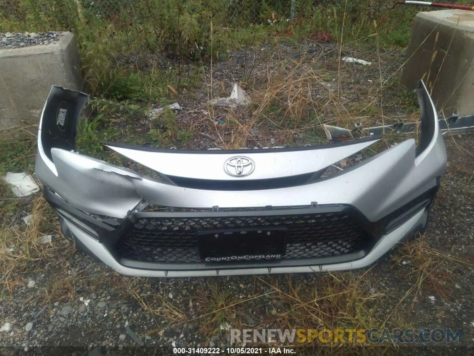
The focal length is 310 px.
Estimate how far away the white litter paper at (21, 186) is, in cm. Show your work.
Edge pixels: (3, 177), (39, 189)
Physical size: about 29.3 cm
Size in the image = sqrt((39 - 3)^2 + (189 - 177)^2) = 38 px
Distance from the camera = focal length * physical size / size in the image = 310 * 29.3 / 38 = 239.0 cm
